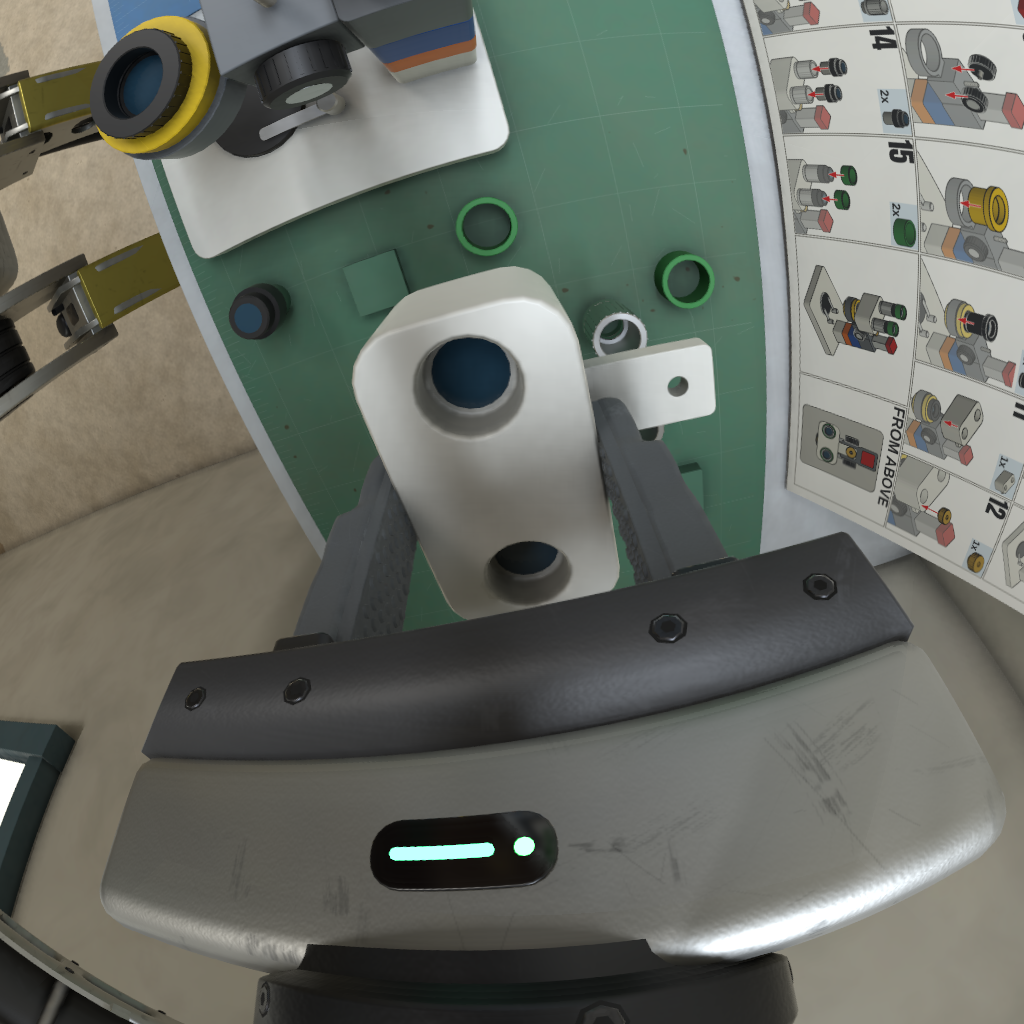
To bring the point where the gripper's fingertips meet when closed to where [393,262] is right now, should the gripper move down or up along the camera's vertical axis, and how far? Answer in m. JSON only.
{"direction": "up", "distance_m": 0.131}

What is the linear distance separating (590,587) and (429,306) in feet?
0.303

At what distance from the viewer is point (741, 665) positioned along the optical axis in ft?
0.169

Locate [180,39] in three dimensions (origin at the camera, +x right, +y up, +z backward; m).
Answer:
(-0.121, 0.173, -0.101)

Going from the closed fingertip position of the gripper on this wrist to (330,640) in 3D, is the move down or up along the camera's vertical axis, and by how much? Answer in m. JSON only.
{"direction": "down", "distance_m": 0.041}

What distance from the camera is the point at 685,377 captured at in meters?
0.156

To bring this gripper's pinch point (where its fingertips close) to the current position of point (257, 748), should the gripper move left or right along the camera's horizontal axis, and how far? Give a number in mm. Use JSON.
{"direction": "left", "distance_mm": 31}

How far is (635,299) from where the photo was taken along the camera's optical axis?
0.992ft

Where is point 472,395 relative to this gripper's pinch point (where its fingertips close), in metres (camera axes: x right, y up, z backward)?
(-0.007, 0.012, 0.023)

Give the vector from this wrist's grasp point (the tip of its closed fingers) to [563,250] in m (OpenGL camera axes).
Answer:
(0.034, 0.141, -0.132)

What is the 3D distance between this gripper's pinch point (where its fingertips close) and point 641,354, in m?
0.055

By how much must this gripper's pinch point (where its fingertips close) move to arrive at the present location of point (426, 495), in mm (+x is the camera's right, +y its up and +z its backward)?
(-19, -13, 20)

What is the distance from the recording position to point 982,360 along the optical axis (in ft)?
0.639

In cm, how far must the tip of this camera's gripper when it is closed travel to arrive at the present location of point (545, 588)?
4.5

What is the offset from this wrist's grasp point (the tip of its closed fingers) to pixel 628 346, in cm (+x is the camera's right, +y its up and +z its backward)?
(7.3, 8.1, -13.9)

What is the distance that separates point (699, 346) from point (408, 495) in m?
0.101

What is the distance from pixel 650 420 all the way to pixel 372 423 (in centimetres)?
9.2

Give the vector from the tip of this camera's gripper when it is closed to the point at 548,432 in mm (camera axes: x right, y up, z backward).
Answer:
(12, 2, 29)

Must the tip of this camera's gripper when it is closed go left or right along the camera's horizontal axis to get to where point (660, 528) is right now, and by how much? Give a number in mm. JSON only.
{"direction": "right", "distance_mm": 30}

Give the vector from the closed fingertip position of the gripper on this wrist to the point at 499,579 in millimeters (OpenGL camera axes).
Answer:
(-1, -39, -10)
